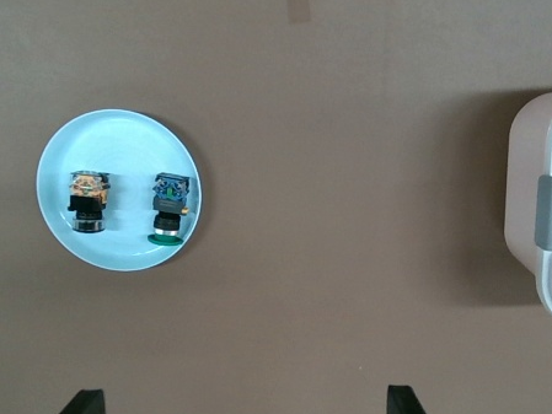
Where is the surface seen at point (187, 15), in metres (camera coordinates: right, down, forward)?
(-0.094, -0.203, 0.508)

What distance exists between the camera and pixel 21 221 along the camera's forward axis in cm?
56.0

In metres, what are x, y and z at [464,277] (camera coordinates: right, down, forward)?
(0.226, 0.084, 0.567)

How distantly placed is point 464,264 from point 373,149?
0.18 m

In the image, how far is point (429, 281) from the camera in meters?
0.57

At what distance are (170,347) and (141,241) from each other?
14.1 centimetres

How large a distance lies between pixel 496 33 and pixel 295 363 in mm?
445

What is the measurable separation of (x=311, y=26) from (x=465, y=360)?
44.2cm

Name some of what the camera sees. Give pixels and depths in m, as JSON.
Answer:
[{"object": "similar blue-teal switch", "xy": [169, 209], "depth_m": 0.524}, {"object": "orange switch", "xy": [87, 202], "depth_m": 0.523}, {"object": "light blue plate", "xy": [114, 138], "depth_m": 0.536}]

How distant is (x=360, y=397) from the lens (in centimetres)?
60.5

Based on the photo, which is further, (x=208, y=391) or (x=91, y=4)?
(x=208, y=391)

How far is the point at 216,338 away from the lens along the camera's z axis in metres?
0.59

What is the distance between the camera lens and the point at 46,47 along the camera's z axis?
0.52m

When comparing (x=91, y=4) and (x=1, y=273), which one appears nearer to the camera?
(x=91, y=4)

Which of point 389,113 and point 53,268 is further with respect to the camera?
point 53,268

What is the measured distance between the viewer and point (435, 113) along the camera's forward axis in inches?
20.74

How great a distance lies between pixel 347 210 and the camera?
552 mm

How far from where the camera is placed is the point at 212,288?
1.885ft
